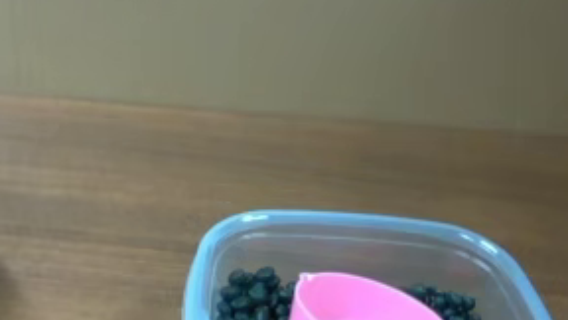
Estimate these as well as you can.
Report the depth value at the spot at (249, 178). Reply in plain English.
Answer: About 20.5 inches.
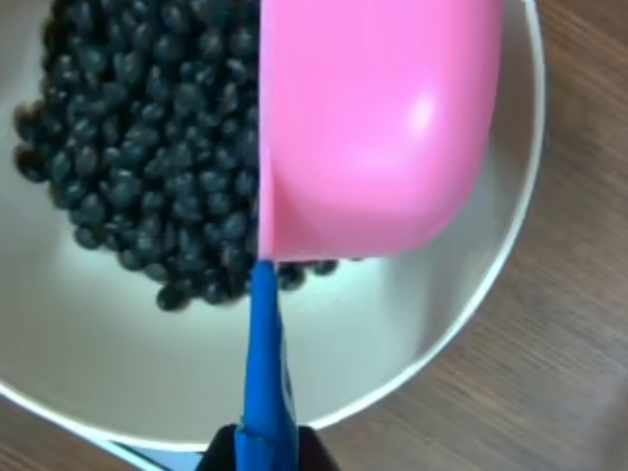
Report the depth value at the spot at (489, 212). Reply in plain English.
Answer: About 6.1 inches.
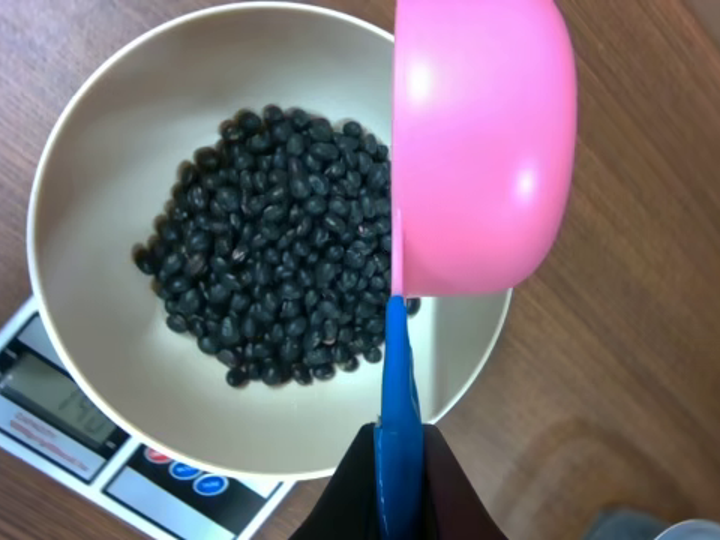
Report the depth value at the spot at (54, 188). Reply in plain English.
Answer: About 6.4 inches.
